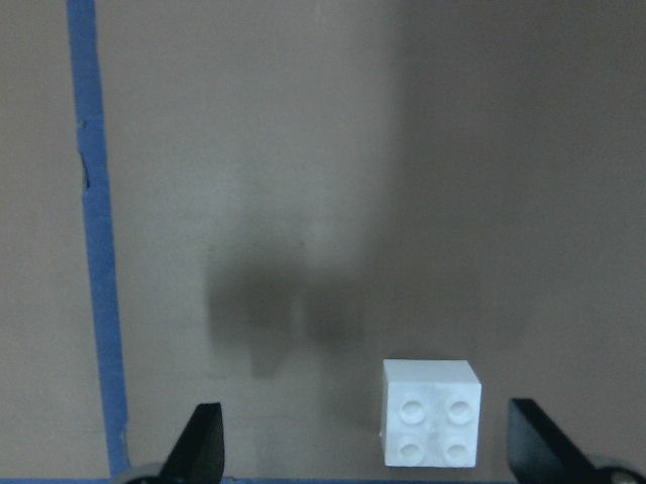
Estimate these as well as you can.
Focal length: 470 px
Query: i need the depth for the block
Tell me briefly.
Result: I'd estimate 15.9 cm.
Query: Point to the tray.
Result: I can't see the tray here.
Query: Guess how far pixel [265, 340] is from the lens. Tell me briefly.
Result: It's about 17.8 cm away.
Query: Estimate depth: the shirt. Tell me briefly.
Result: No shirt in view, so I can't say.
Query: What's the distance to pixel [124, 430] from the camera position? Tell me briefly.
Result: Close to 18.5 cm.
